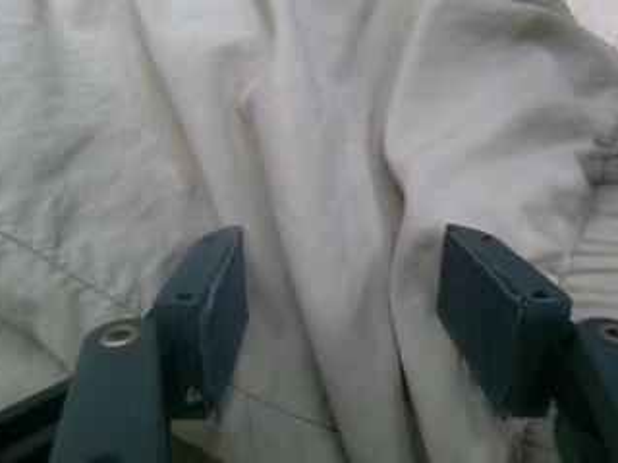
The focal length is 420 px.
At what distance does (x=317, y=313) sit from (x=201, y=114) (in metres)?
0.054

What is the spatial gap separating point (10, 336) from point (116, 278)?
2.5 centimetres

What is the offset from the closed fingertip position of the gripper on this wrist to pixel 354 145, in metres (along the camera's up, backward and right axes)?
(0.031, -0.003, 0.004)

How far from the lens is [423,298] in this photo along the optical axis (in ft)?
0.330

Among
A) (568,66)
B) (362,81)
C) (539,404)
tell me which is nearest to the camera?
(539,404)

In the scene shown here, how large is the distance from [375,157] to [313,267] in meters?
0.044

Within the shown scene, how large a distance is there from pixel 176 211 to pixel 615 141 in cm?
16.5

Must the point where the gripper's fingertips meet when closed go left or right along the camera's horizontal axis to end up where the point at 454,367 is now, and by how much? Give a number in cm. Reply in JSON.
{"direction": "right", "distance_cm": 2.5}

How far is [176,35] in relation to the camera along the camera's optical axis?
107 mm

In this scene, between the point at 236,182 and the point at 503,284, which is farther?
the point at 236,182

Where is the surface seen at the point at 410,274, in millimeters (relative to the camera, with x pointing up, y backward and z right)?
(-11, -102, 24)

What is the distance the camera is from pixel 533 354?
0.228 ft

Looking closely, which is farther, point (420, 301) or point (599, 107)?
point (599, 107)

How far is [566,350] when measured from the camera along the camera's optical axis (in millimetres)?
68

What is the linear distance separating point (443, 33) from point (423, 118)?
35mm

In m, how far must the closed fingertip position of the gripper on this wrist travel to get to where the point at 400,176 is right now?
0.028

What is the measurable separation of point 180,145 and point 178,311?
0.051 m

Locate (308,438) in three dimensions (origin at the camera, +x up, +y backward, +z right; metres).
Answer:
(-0.044, -0.089, 0.000)

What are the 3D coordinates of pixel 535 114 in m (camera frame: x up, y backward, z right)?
(0.040, -0.145, 0.078)

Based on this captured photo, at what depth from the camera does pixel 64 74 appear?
9.7 cm

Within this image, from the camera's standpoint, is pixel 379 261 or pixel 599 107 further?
pixel 599 107

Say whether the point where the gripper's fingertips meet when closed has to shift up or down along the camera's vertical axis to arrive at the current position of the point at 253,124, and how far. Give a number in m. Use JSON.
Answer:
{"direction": "up", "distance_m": 0.034}

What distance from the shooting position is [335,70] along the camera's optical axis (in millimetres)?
128

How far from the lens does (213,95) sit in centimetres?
10.2

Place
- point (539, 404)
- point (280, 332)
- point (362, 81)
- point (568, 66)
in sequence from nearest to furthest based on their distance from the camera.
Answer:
point (539, 404) → point (280, 332) → point (362, 81) → point (568, 66)

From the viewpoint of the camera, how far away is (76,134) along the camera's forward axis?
9.1 cm

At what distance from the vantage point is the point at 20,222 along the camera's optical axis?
85 mm
